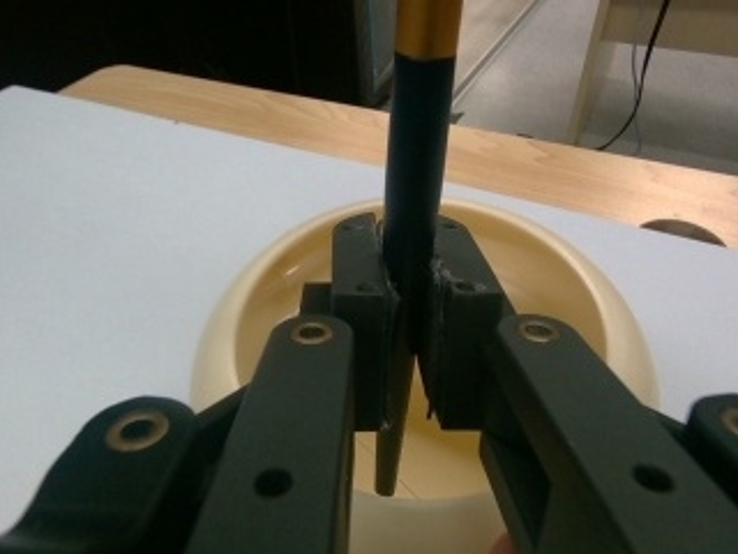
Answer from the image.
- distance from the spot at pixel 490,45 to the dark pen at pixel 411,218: 90.8 inches.
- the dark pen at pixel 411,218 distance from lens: 3.4 inches.
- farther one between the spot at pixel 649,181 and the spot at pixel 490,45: The spot at pixel 490,45.
